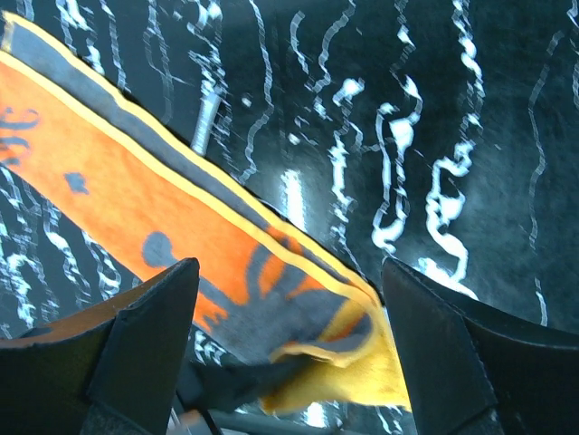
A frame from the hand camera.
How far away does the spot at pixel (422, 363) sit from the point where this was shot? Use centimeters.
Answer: 10.4
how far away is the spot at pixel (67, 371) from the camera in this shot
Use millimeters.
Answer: 64
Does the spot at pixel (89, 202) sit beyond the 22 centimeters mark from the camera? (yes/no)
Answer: Yes.
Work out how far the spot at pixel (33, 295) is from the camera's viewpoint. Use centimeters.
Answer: 41.4
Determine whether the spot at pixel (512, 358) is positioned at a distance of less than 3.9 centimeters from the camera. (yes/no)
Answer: No.
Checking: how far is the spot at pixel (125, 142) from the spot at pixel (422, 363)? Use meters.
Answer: 0.309
